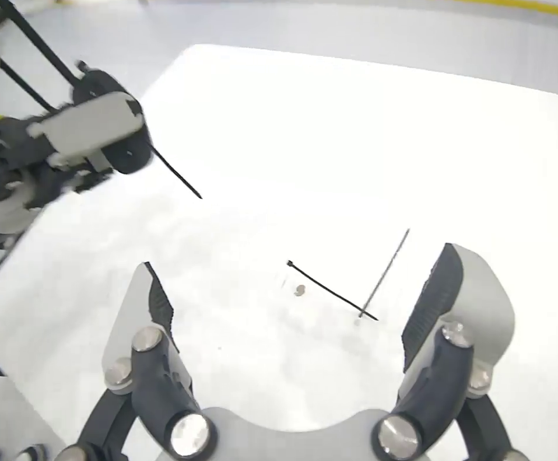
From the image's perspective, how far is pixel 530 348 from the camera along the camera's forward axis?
0.215 meters

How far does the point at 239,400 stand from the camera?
257 millimetres

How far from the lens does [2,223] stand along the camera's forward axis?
177 mm

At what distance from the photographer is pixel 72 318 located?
333 millimetres

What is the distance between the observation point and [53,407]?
293mm

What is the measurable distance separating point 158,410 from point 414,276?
0.253m

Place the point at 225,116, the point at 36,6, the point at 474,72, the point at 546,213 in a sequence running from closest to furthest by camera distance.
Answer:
1. the point at 546,213
2. the point at 225,116
3. the point at 474,72
4. the point at 36,6

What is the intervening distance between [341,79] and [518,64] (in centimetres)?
134.7

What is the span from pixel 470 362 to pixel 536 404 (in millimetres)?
225

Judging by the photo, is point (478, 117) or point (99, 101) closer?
point (99, 101)

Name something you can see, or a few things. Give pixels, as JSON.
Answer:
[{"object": "black zip tie", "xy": [178, 175]}]

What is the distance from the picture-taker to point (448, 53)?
48.87 inches

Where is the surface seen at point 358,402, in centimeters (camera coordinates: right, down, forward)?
(6.5, 14.3, 23.3)

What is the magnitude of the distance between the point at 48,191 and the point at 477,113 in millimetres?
430

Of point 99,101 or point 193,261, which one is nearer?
point 99,101

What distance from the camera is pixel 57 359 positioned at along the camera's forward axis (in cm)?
31.5

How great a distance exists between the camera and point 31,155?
0.505ft

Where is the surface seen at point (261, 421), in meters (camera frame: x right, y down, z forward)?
(-0.016, 0.162, 0.246)
